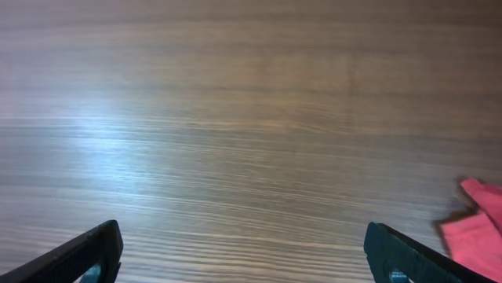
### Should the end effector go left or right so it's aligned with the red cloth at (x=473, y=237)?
right

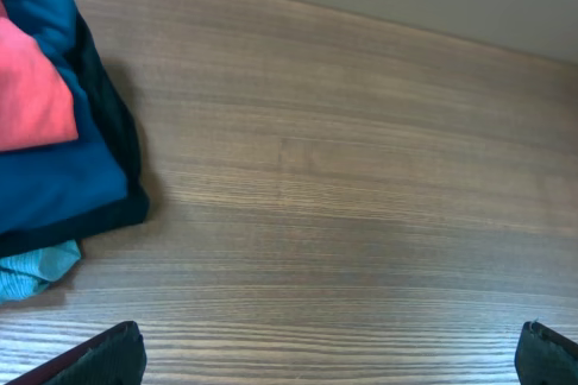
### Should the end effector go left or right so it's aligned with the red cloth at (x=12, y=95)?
left

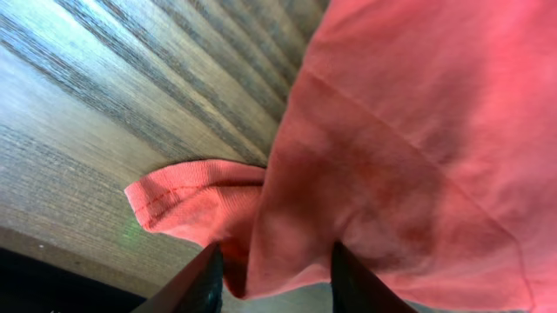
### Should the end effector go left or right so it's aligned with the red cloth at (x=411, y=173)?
right

